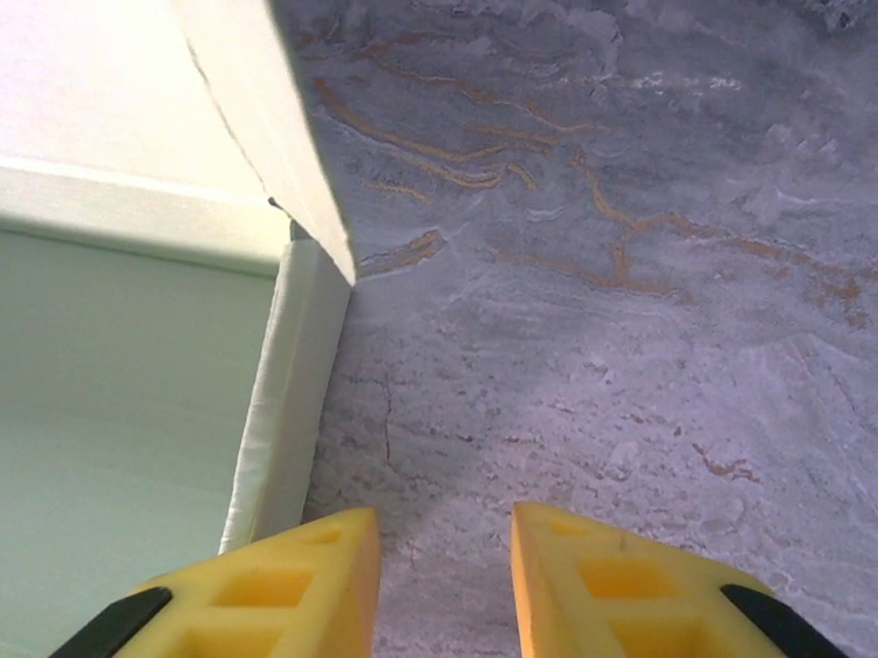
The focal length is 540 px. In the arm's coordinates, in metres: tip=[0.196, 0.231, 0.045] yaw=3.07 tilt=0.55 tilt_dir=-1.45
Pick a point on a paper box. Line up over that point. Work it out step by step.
Paper box: pixel (169, 322)
Spot straight below the gripper: (461, 494)
Offset right in the image ≈ -0.065 m
Offset up in the image ≈ 0.041 m
Image right, in the arm's axes = (cos(yaw), sin(yaw)) = (cos(3.07), sin(3.07)) = (-0.997, 0.072)
Image up, in the arm's axes = (-sin(yaw), cos(yaw)) = (-0.072, -0.997)
Move = offset right × image right + offset up × image up = -0.065 × (-0.997, 0.072) + 0.041 × (-0.072, -0.997) = (0.062, -0.046) m
Goal = tip + move = (0.196, 0.231) + (0.062, -0.046) = (0.258, 0.185) m
Distance to move = √(0.062² + (-0.046)²) = 0.077 m
Lined up to begin with (within 0.02 m)? 0.077 ≥ 0.02, so no
